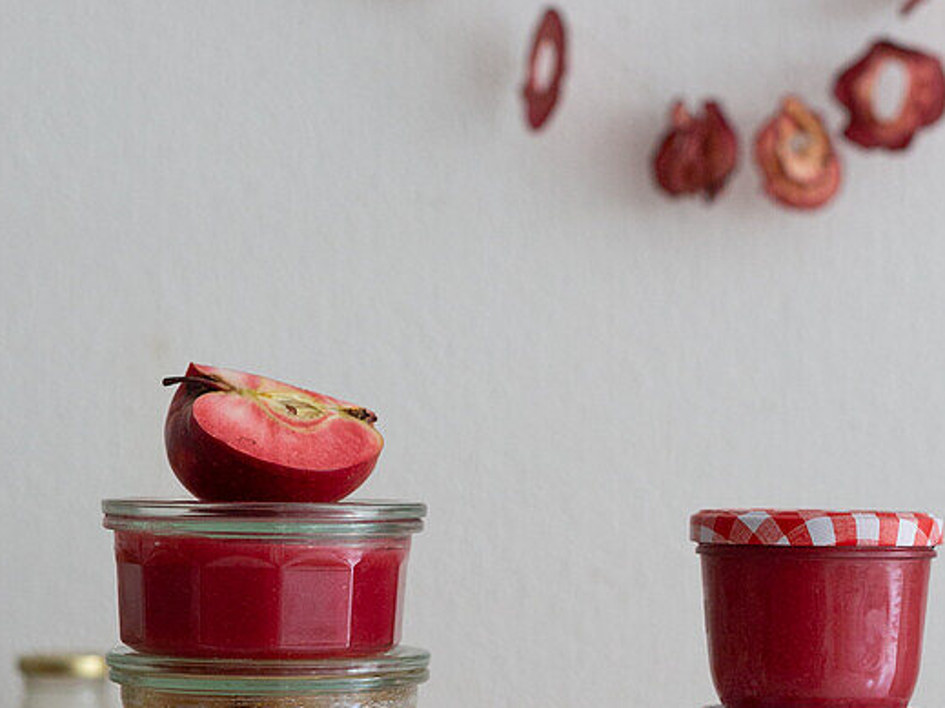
**Distance of the glass jar lid at (266, 674) from the lens? (in m) Answer in JSON.**
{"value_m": 0.997}

**how far away is the red and white checkered lid at (820, 530) from the surface at (283, 583)
(in m) Answer in JSON.**
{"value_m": 0.183}

**Estimate the real-world distance between the glass jar lid at (266, 674) and the surface at (208, 417). (in m) Answer in JSON.**
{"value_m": 0.090}

**Find the depth of the red and white checkered lid at (820, 530). (in m) Answer in JSON.**
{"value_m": 0.991}

